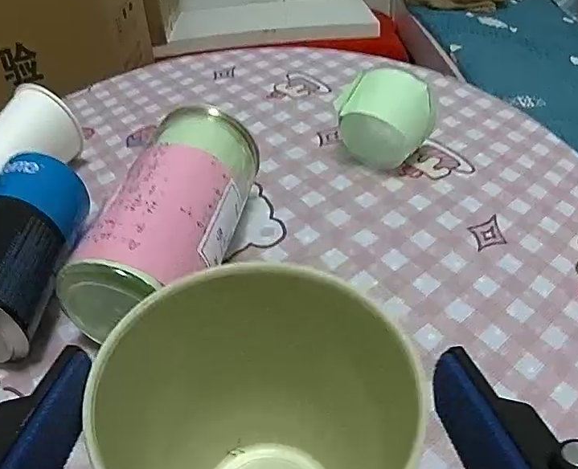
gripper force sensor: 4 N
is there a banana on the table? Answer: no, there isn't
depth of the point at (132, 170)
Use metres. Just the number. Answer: 0.248
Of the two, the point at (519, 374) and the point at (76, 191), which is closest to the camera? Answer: point at (519, 374)
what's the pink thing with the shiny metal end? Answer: it's a can lying on its side.
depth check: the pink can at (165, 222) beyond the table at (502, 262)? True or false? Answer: False
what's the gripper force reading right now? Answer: 4 N
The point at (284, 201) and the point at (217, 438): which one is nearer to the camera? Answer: point at (217, 438)
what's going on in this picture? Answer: a gripper camera looks over a table with a pink and white checked cover, with a big pale green cup up close and some cans and other cups lying around it.
